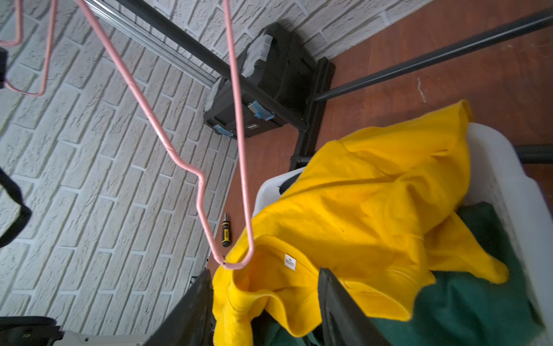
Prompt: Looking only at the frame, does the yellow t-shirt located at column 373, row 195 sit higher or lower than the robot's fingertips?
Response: higher

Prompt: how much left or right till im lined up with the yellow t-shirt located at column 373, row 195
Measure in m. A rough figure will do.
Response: right by 0.11 m

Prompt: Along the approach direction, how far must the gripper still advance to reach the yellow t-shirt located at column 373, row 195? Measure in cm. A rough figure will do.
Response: 10 cm

